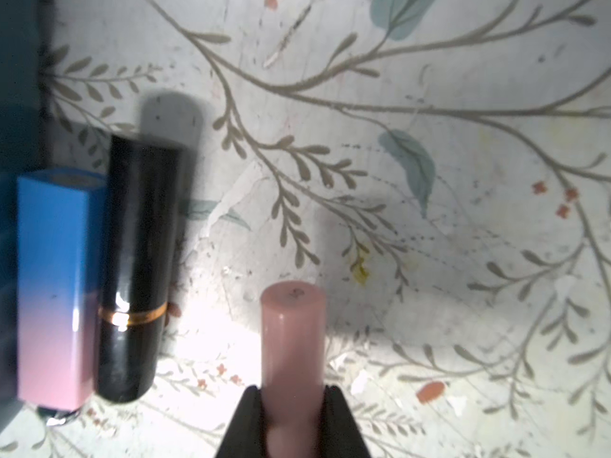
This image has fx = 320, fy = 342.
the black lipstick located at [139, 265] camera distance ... 3.6 in
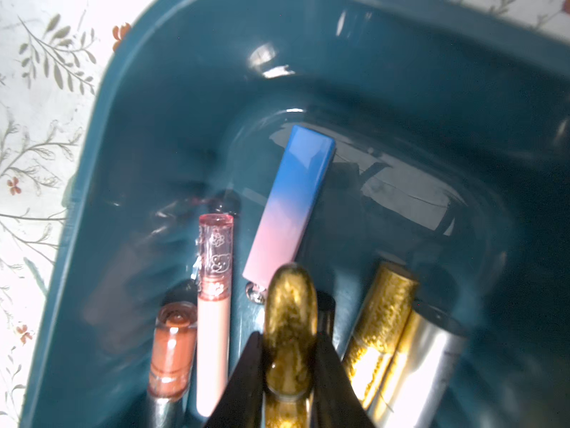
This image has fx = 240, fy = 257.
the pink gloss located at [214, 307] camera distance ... 4.8 in
